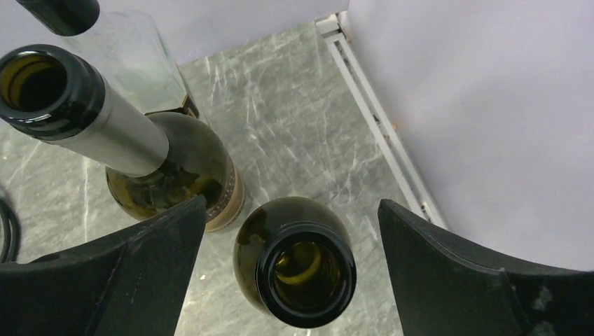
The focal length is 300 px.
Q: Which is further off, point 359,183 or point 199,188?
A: Point 359,183 is the more distant one.
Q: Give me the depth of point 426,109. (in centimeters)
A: About 37.0 centimetres.
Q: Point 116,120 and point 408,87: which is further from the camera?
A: I think point 408,87.
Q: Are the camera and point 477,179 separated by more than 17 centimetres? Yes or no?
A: Yes
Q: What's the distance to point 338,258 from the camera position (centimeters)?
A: 8.4 centimetres, roughly.
